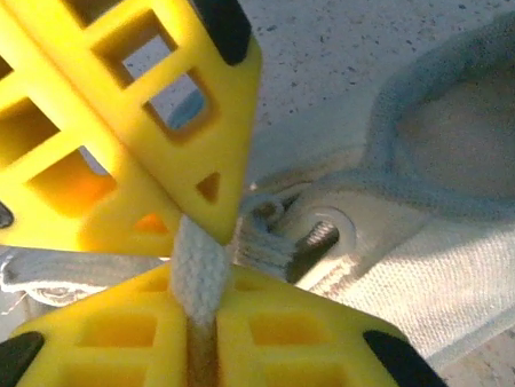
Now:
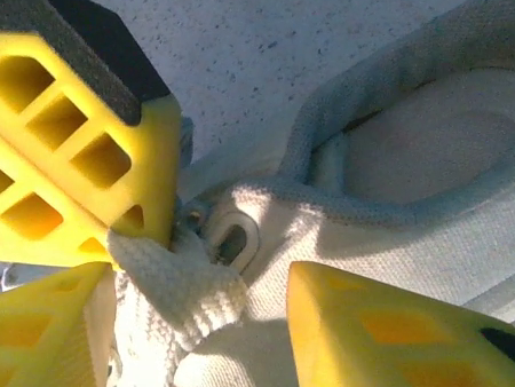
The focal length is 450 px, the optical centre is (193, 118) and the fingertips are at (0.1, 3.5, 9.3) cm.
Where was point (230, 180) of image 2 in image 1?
[292, 169]
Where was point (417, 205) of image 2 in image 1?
[514, 203]
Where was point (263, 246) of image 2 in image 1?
[361, 250]
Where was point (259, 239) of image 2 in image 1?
[355, 242]
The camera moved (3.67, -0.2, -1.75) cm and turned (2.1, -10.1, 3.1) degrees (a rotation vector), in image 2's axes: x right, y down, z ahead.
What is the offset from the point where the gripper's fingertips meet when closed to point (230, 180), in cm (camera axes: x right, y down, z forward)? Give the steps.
Same point in image 1: (292, 169)
Lens distortion: small
Corrected for the turn = (292, 169) rotated by (-2.1, 10.1, -3.1) degrees = (383, 181)
Parallax in x = 383 − 230 = 153 px
Pixels from centre = 383 − 193 = 190 px
Depth = (focal length × move right − pixels from centre × move ahead) / parallax = (450 × 3.67 − 190 × (-1.75)) / 153 = (1651.5 − (-332.5)) / 153 = 1984 / 153 = 13.0 cm
Right of the camera = (x − centre x) × depth / focal length = (230 − 193) × 13.0 / 450 = 1.1 cm
Down from the camera = (y − centre y) × depth / focal length = (180 − 118) × 13.0 / 450 = 1.8 cm
Offset = (right, down, depth) − fingertips = (1.1, 1.8, 13.0) − (0.1, 3.5, 9.3) = (1.0, -1.7, 3.7) cm
If I closed now, would that point be between the fingertips? no
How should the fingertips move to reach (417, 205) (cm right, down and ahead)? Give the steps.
Same point in image 1: (514, 203)
Lens distortion: small
Corrected for the turn = (514, 203) rotated by (-2.1, 10.1, -3.1) degrees = (662, 213)
Parallax in x = 662 − 417 = 245 px
Pixels from centre = 662 − 193 = 469 px
Depth = (focal length × move right − pixels from centre × move ahead) / parallax = (450 × 3.67 − 469 × (-1.75)) / 245 = (1651.5 − (-820.75)) / 245 = 2472.25 / 245 = 10.1 cm
Right of the camera = (x − centre x) × depth / focal length = (417 − 193) × 10.1 / 450 = 5.0 cm
Down from the camera = (y − centre y) × depth / focal length = (205 − 118) × 10.1 / 450 = 2.0 cm
Offset = (right, down, depth) − fingertips = (5.0, 2.0, 10.1) − (0.1, 3.5, 9.3) = (4.9, -1.5, 0.8) cm
If I closed now, would that point be between the fingertips? maybe
